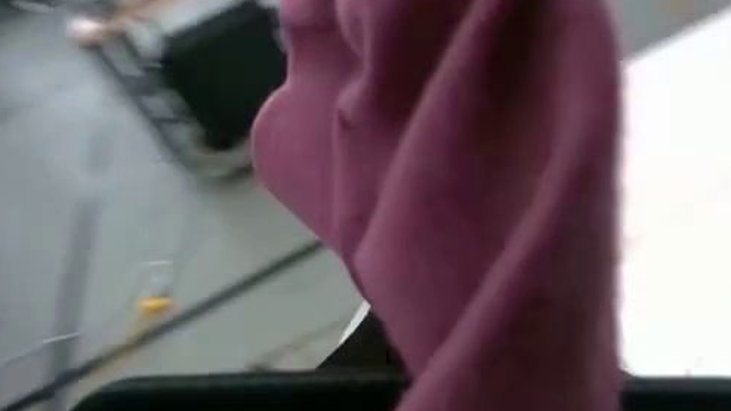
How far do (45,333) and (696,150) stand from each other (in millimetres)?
2135

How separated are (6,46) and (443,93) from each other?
4389 millimetres

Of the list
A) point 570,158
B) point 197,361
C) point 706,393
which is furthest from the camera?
point 197,361

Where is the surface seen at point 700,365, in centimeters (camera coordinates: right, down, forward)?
(28.7, 13.7, 39.5)

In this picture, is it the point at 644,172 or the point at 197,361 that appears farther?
the point at 197,361

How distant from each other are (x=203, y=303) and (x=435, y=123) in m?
1.768

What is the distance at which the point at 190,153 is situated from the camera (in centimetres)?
217.3

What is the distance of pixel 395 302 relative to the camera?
0.073m

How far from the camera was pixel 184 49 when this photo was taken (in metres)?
1.712

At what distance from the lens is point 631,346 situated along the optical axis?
0.428 m

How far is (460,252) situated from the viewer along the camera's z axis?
0.067 meters

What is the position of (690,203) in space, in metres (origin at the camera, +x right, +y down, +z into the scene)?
(0.330, -0.002, 0.467)

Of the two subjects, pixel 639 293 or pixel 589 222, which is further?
pixel 639 293

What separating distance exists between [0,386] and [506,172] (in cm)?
221.4

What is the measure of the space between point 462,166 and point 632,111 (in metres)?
0.382

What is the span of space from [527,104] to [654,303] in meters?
0.474

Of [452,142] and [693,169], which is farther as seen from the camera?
[693,169]

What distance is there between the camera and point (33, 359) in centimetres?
178.4

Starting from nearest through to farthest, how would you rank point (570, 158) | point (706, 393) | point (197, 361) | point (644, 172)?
point (706, 393) → point (570, 158) → point (644, 172) → point (197, 361)

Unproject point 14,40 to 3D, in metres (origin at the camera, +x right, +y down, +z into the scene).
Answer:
(-2.490, -1.173, 3.462)

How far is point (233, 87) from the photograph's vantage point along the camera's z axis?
1851mm

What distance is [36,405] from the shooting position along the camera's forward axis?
163.2 cm

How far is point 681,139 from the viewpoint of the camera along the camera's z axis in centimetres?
41.2
